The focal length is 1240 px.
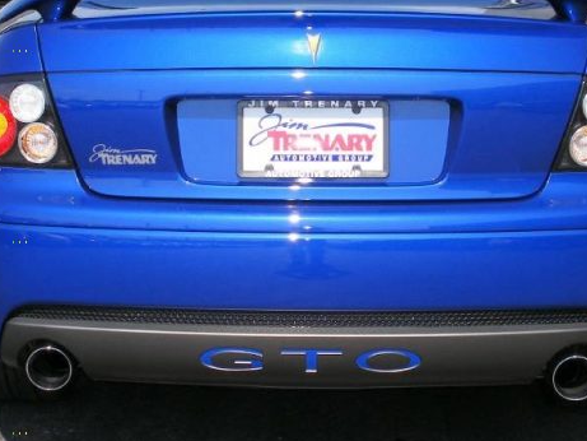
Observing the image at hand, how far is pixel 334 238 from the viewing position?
2.91 meters

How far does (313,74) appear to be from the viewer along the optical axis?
2.94 metres

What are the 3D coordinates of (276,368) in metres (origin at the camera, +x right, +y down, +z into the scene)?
(-0.04, 0.36, 2.98)

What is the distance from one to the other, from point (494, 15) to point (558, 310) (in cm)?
75

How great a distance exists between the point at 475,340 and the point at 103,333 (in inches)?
35.0

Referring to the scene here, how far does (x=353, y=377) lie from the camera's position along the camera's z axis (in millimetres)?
3013

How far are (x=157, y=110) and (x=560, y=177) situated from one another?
39.2 inches

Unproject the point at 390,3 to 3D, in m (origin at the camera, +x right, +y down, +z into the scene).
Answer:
(0.25, -0.56, 3.19)

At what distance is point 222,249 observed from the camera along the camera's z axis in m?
2.92

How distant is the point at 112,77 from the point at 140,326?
61cm

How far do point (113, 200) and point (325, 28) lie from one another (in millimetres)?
659

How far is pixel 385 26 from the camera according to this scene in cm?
299

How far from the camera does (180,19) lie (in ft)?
9.92

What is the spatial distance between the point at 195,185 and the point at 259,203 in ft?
0.53

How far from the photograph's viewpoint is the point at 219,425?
3.76m

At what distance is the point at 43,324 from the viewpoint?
3.02 meters

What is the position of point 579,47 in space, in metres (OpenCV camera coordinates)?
(0.71, -0.43, 3.06)

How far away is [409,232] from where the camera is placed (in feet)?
9.60
